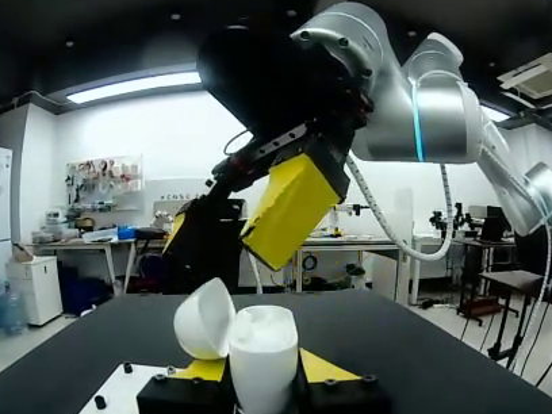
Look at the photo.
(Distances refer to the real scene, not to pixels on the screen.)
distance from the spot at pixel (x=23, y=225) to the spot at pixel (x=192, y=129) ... 239 centimetres
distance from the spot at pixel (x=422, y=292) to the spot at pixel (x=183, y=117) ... 364 centimetres
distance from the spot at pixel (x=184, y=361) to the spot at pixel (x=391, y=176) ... 338 centimetres
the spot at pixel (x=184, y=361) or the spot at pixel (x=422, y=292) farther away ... the spot at pixel (x=422, y=292)
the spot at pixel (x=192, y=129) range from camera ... 318 centimetres
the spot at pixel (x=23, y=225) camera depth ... 239 centimetres
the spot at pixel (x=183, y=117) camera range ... 319 centimetres
